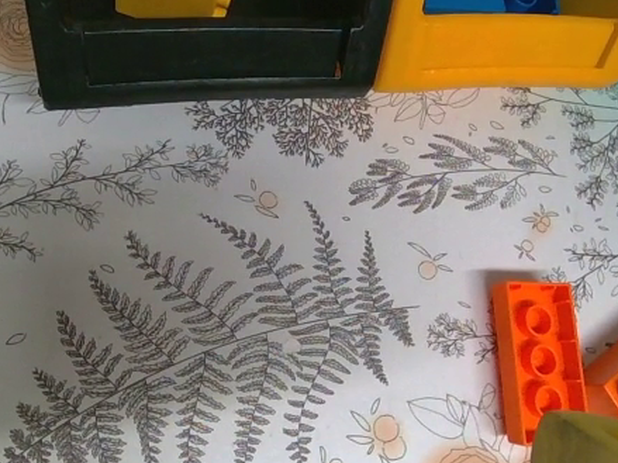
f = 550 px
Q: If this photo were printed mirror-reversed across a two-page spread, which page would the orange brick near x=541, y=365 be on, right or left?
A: Left
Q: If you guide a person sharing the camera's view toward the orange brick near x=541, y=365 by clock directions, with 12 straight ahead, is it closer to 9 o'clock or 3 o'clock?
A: 3 o'clock
